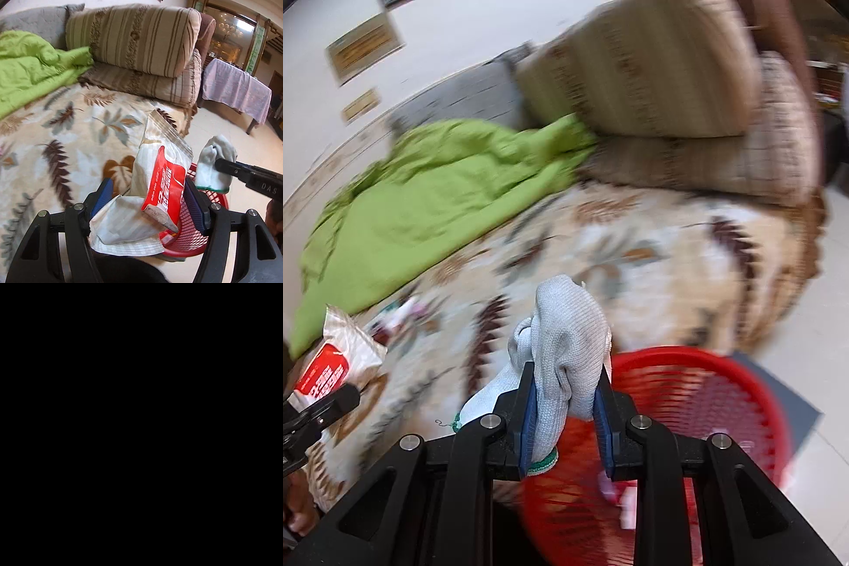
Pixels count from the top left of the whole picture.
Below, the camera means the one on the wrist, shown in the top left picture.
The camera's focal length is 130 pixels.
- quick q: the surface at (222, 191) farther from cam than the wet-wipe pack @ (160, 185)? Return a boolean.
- true
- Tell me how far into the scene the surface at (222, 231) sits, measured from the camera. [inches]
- That's 1.9 inches.
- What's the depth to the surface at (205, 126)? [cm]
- 139.3 centimeters or so.
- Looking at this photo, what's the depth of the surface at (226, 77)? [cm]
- Roughly 134.1 centimeters.
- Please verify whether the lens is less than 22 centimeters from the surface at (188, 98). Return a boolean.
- false
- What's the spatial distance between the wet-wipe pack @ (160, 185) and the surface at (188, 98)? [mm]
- Looks like 490 millimeters.
